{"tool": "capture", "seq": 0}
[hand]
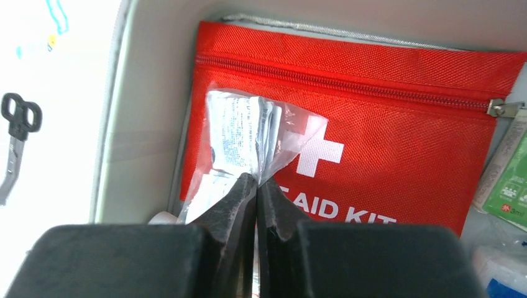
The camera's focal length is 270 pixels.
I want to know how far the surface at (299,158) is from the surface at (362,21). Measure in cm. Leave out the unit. 8.3
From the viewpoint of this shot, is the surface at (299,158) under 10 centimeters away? no
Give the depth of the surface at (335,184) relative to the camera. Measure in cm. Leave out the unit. 15.9
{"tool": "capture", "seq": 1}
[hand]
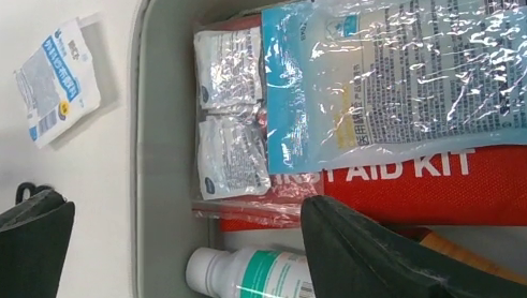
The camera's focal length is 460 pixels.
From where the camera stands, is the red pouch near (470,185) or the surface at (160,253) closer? red pouch near (470,185)
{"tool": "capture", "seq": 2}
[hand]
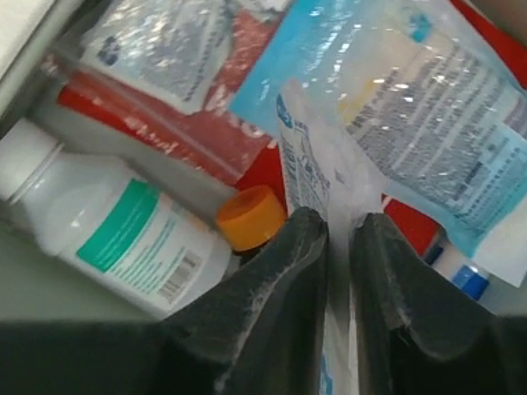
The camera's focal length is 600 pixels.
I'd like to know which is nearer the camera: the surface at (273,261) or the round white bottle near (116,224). surface at (273,261)
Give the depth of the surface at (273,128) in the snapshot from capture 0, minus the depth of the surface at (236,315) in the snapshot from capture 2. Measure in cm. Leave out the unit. 6.5
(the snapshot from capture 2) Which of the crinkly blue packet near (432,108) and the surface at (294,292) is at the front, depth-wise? surface at (294,292)
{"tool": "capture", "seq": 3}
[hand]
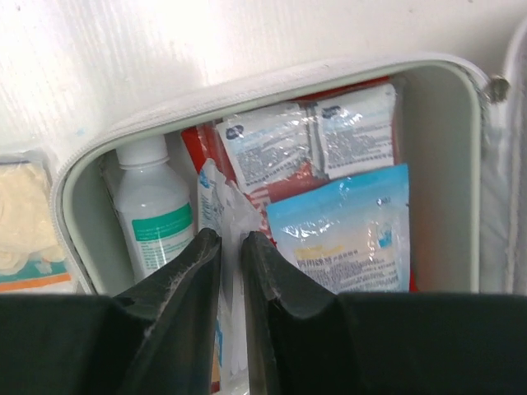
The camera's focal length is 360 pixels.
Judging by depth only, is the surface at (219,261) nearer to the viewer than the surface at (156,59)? yes
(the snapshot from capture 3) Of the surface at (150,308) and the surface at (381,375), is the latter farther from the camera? no
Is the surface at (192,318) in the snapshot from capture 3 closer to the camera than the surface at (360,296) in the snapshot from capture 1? yes
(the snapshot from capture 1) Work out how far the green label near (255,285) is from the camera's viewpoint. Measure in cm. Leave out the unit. 25.7
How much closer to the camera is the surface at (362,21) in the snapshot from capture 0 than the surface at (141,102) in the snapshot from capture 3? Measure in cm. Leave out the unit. 8.1
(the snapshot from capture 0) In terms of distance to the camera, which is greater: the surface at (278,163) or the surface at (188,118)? surface at (188,118)
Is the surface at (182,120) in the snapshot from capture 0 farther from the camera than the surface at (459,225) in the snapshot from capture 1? no
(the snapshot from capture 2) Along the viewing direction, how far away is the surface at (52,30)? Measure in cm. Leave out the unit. 18.3
